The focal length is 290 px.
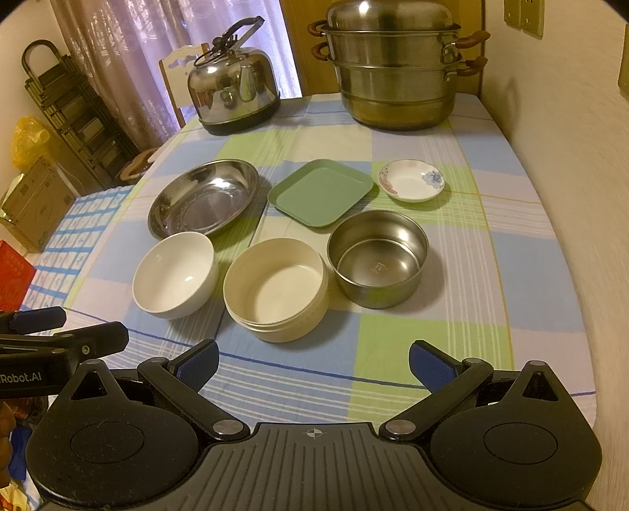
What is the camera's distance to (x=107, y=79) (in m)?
1.419

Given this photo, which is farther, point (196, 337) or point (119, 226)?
point (119, 226)

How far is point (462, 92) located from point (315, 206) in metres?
0.595

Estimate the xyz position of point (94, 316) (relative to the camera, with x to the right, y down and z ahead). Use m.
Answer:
(-0.378, 0.075, 0.399)

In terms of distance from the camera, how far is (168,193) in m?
0.505

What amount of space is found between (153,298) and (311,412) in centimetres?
25.1

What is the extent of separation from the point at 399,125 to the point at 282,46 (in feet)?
4.093

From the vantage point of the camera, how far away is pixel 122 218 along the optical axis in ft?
1.798

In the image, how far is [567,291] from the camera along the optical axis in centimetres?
27.8

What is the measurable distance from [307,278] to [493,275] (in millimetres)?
238

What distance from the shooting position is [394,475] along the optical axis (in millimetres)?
43

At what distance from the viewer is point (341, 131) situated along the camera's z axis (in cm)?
57.2

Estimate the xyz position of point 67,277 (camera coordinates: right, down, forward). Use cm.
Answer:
(-104.1, 2.1, 91.8)

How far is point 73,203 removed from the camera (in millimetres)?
1323

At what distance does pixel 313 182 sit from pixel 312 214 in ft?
0.257

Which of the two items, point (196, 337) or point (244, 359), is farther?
point (196, 337)

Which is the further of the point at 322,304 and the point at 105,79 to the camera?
the point at 105,79

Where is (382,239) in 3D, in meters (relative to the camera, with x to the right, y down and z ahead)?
(0.089, -0.043, 0.375)

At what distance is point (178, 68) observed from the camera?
1.321 meters

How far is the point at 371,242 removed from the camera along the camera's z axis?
37.7cm

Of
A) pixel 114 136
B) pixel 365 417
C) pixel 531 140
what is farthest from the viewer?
pixel 114 136

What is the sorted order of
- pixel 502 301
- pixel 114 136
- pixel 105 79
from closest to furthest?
1. pixel 502 301
2. pixel 105 79
3. pixel 114 136

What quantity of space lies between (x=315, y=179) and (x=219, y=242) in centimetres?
19.0
